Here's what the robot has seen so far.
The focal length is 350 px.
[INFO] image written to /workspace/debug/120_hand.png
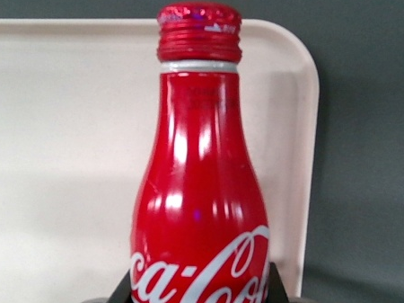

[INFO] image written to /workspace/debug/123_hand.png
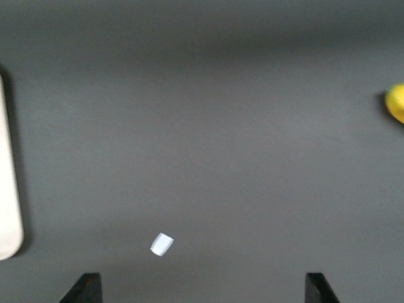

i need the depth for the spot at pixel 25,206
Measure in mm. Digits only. 474
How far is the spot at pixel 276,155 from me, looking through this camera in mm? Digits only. 458
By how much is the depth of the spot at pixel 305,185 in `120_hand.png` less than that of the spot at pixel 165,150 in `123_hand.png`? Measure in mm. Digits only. 290
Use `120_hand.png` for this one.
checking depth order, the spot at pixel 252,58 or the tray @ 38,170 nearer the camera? spot at pixel 252,58
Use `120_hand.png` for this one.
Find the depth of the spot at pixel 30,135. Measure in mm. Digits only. 219
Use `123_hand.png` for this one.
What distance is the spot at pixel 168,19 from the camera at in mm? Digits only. 462
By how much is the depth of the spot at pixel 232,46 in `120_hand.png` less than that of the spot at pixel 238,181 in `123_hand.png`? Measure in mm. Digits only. 351
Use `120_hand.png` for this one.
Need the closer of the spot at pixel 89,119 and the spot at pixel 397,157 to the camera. spot at pixel 397,157
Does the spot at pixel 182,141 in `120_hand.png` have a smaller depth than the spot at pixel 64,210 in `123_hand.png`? yep
